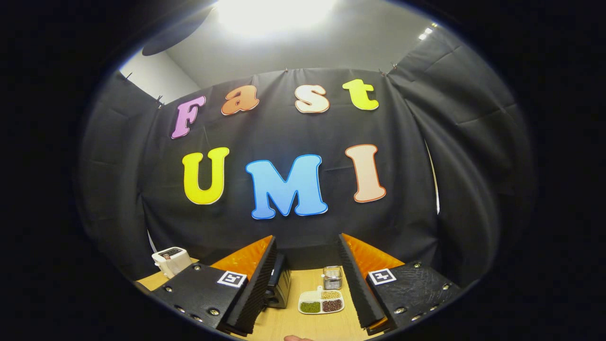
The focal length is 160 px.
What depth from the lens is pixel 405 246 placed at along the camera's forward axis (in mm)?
566

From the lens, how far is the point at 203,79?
143.0 cm

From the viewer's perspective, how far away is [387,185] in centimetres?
64.0

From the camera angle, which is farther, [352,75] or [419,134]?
[352,75]

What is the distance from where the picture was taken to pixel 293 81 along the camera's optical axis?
2.403 feet

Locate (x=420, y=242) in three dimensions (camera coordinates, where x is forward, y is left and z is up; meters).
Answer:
(0.544, -0.616, -0.413)

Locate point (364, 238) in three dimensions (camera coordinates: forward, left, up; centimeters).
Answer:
(61.1, -28.5, -34.9)

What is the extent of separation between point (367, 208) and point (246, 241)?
0.59m

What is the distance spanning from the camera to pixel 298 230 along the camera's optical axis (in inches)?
24.42

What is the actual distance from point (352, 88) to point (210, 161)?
2.965 ft

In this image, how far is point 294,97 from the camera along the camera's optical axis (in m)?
0.71

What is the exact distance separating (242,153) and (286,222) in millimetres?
411

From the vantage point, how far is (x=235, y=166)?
2.147 ft

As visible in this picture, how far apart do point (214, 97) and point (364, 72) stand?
1010 mm

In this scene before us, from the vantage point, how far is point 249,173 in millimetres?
650

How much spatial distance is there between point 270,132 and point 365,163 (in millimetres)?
471

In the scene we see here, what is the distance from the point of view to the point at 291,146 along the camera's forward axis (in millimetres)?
668

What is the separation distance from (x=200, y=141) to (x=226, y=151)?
20.4 cm

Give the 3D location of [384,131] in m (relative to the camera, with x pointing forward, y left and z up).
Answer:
(0.674, -0.412, 0.247)
